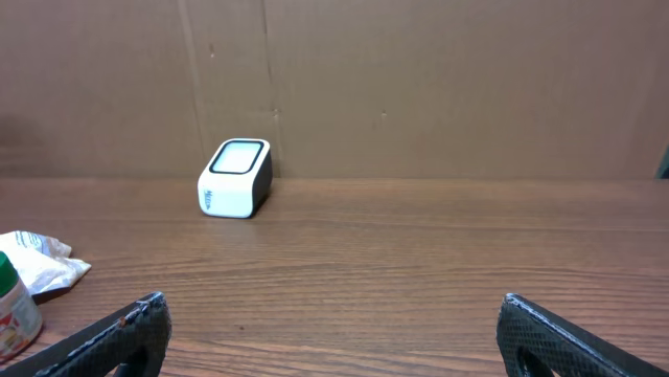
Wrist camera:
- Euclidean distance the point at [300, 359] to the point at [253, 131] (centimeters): 43.4
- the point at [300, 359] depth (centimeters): 28.8
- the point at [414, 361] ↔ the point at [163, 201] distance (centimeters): 48.1
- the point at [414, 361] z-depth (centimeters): 28.2
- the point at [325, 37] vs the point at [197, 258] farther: point at [325, 37]
